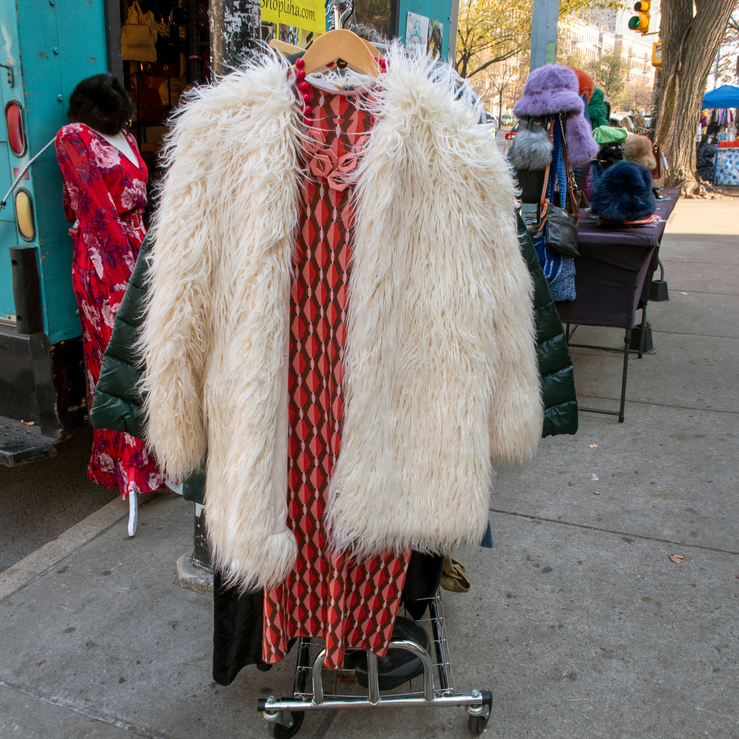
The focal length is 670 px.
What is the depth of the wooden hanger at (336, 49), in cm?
147.8
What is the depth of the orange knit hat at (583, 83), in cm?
516.0
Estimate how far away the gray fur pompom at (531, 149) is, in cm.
388.1
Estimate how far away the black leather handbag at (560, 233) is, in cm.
371.9
